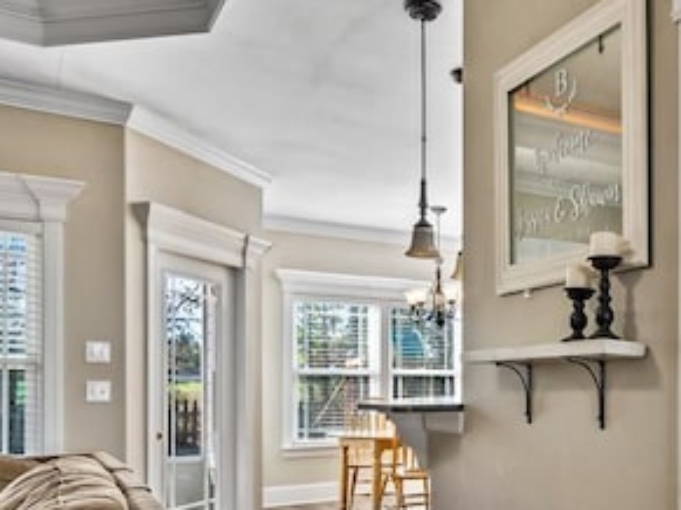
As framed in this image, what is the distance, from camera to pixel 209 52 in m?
3.86

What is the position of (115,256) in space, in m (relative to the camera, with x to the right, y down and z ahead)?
(-1.22, 0.04, 4.51)

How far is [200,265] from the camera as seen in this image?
5298mm

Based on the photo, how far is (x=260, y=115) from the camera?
4698mm

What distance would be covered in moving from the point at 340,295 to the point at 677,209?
18.9 feet

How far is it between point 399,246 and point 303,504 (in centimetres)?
277

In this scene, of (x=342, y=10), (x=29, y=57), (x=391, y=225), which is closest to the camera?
(x=342, y=10)

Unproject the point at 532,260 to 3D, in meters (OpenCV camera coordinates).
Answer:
(0.63, 0.02, 2.39)

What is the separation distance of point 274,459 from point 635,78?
5.70 m

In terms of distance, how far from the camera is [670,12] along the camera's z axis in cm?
192

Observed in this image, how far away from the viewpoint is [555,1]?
2.43 metres

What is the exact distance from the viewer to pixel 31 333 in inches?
169

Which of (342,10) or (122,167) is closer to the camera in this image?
(342,10)

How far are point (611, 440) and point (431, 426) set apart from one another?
1.01m

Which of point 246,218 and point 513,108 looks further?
point 246,218

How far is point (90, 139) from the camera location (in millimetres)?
4575

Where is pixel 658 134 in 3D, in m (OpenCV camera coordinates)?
(0.84, -0.32, 1.91)

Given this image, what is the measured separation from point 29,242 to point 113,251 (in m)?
0.40

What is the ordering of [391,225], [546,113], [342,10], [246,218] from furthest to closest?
[391,225], [246,218], [342,10], [546,113]

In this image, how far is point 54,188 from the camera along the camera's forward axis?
14.4 feet

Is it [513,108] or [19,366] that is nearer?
[513,108]

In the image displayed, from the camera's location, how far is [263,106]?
14.9ft

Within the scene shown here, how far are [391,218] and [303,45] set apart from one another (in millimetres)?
3618
